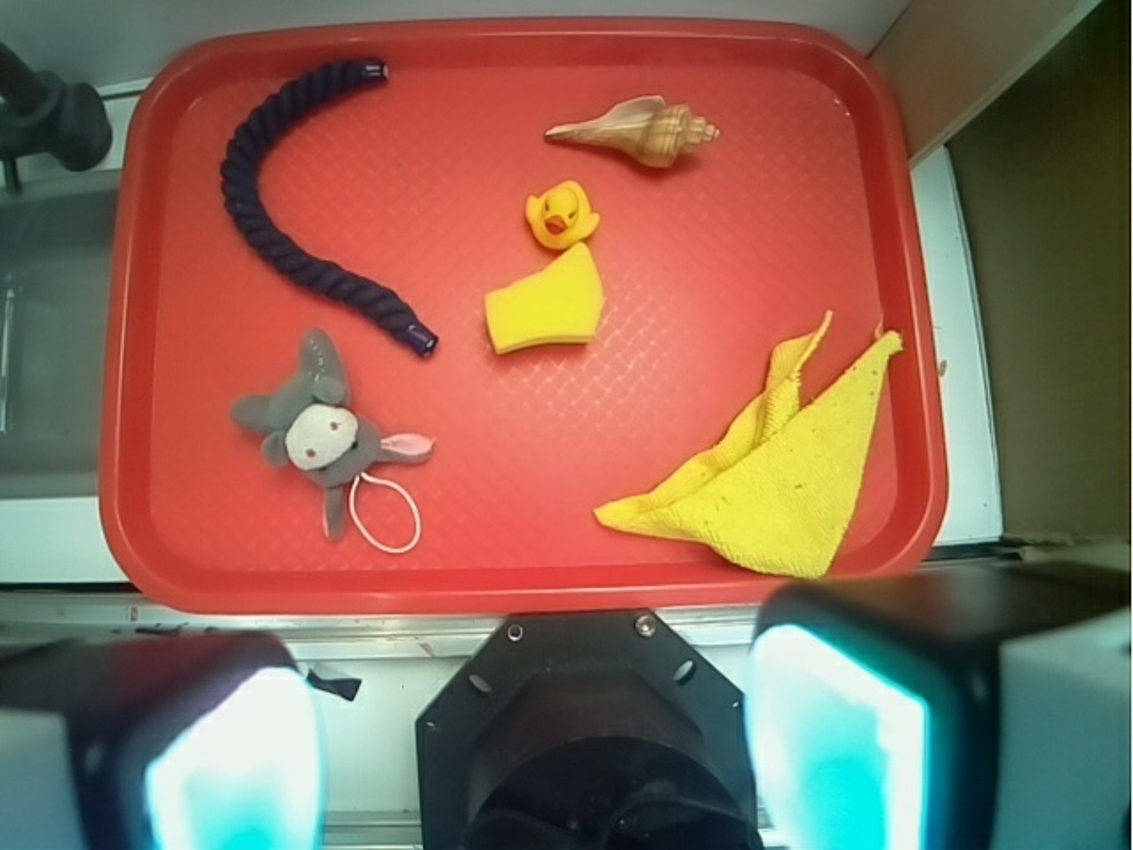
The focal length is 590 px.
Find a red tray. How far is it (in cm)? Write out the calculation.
Location: (531, 514)
Edges: (109, 326), (925, 307)
Apparent size = sqrt((925 - 109)**2 + (326 - 307)**2) = 816 px
Actual size ~ 40.4 cm
Distance from the camera = focal length * actual size / apparent size = 590 * 40.4 / 816 = 29.2 cm
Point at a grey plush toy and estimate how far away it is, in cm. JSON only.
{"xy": [316, 429], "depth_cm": 24.8}
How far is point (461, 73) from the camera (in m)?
0.299
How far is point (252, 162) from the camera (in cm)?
28.9
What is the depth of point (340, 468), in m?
0.258
